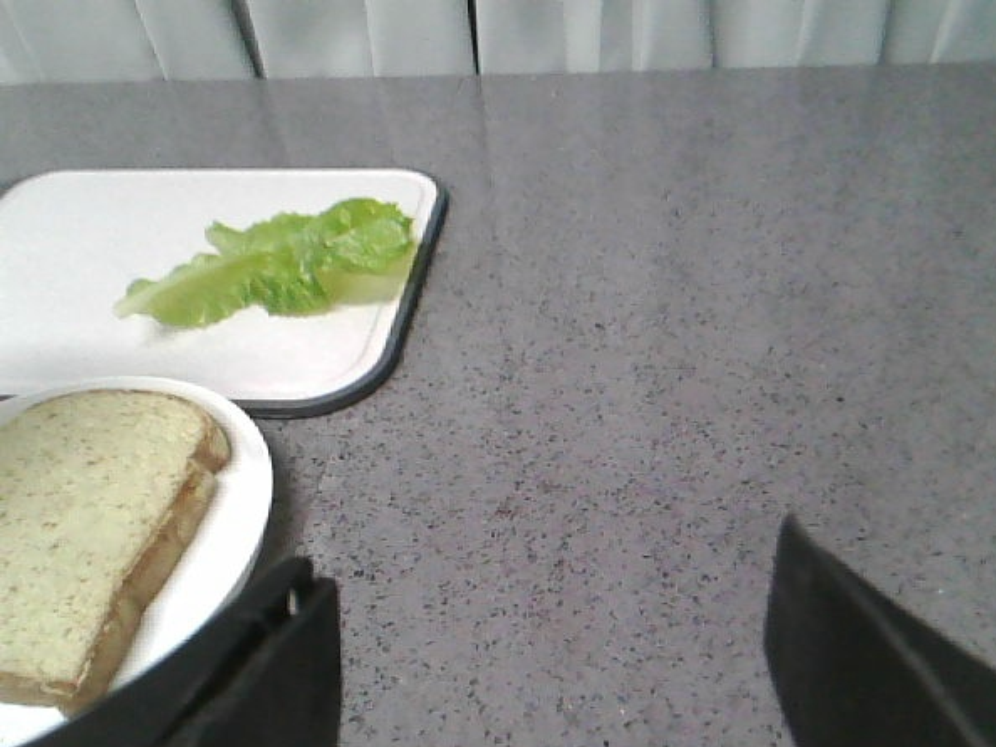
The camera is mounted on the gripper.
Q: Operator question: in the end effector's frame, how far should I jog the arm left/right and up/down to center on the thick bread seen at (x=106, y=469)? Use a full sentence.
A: Move the gripper 18.1 cm to the left and 8.4 cm down.
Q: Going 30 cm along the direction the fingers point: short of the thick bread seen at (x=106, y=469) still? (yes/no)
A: No
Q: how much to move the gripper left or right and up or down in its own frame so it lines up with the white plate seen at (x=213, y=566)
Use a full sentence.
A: The gripper should go 13.0 cm to the left and 11.1 cm down.
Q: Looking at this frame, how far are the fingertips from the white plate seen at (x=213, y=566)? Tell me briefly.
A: Something like 25.0 cm.
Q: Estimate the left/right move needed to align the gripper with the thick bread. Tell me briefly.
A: My estimate is 18.1 cm to the left.
